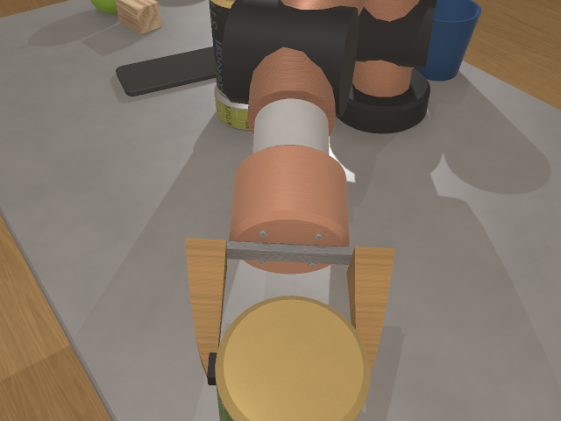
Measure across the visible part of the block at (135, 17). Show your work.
Real size ≈ 6.4 cm
Endpoints: (118, 17), (160, 17)
Size in the image = 160 - 118 = 42 px
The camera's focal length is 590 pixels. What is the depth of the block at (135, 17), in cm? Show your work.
Depth = focal length * real size / size in the image = 590 * 6.4 / 42 = 89.9 cm
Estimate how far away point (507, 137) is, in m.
0.649
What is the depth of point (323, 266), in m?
0.395
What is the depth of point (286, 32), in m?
0.434
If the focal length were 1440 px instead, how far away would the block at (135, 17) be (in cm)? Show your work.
Depth = focal length * real size / size in the image = 1440 * 6.4 / 42 = 219.4 cm
